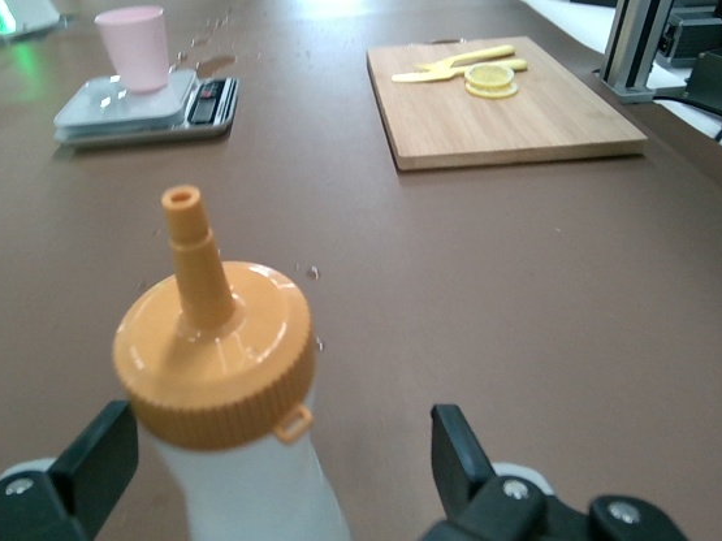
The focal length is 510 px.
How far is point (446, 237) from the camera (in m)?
0.41
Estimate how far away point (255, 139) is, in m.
0.57
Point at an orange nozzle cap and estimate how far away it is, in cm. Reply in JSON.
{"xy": [216, 353], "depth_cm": 12.4}
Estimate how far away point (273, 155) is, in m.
0.54
